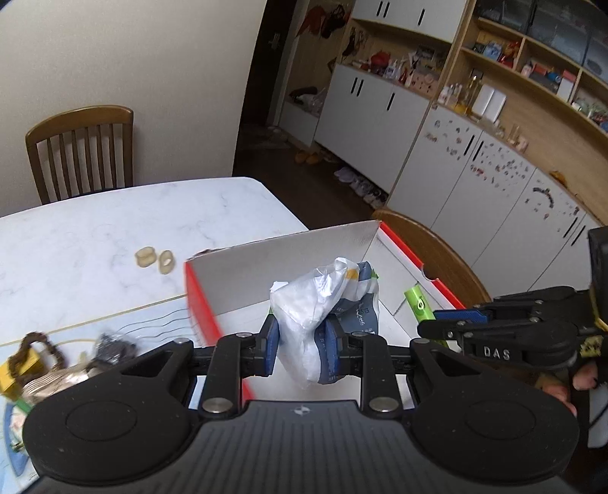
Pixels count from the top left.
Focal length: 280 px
* **the open red-edged white box at <288, 262> observed depth (centimetres):** 35
* **the point at <355, 353> observed depth (centimetres):** 11
* **the point at <500, 240> observed depth (centimetres):** 144
* **the white marble table at <113, 223> observed depth (centimetres):** 41
* **the point at <320, 200> observed depth (centimetres):** 215
* **the point at <472, 158> observed depth (centimetres):** 147
* **camera range to the point at <430, 249> (centimetres):** 57
* **estimated depth of the point at <74, 176> (centimetres):** 86
